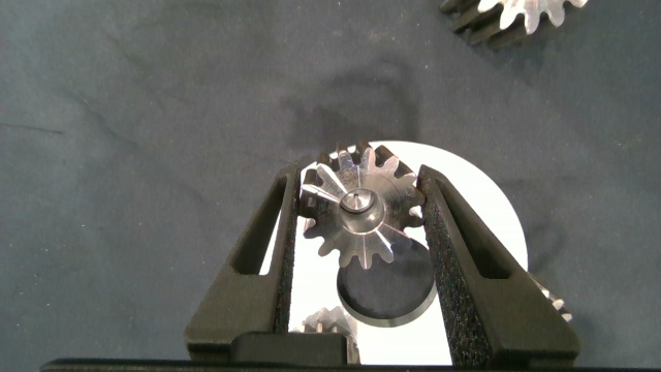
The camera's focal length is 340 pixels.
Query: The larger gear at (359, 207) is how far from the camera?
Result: Estimated at 114 millimetres.
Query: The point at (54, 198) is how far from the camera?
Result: Estimated at 163 millimetres.
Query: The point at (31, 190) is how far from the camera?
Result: Estimated at 162 millimetres.
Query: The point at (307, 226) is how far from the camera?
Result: Estimated at 116 millimetres.
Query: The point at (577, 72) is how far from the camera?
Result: Estimated at 155 millimetres.
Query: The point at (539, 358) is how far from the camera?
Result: Estimated at 62 millimetres.
